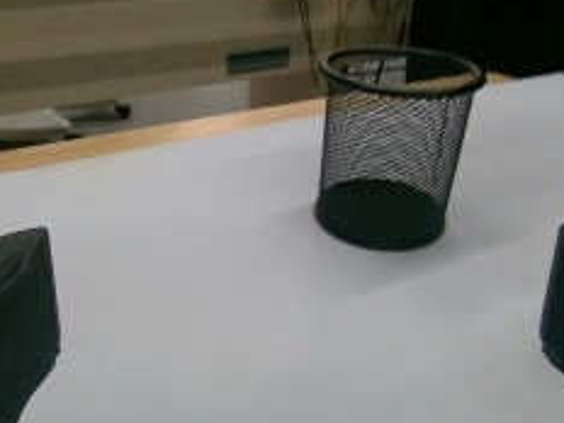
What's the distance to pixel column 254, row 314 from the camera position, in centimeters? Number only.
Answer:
26.4
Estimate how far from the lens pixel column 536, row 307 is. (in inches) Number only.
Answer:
10.9
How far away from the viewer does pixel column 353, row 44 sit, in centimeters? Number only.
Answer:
173.2
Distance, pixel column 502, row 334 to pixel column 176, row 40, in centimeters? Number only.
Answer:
137.6
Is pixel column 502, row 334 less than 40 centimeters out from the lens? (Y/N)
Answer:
Y
